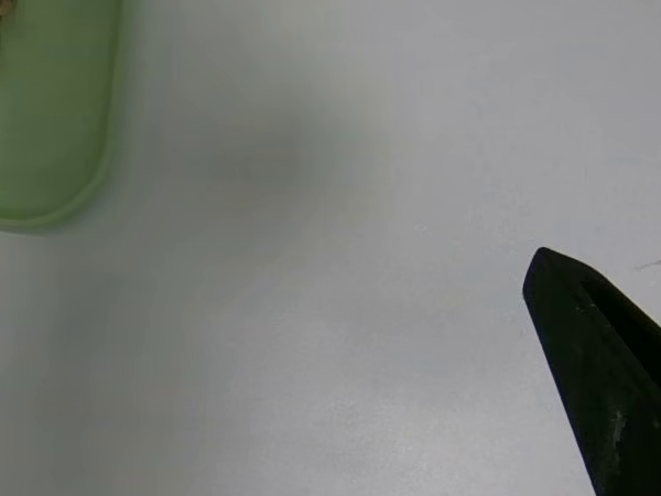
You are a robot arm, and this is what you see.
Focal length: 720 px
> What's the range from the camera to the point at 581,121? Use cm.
27.2 cm, roughly.
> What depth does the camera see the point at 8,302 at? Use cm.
Roughly 25.6 cm from the viewpoint.
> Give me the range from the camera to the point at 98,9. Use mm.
254 mm.
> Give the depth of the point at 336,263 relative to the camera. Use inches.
Roughly 10.5 in.
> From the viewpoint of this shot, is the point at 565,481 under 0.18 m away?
nope
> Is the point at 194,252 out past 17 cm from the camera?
yep
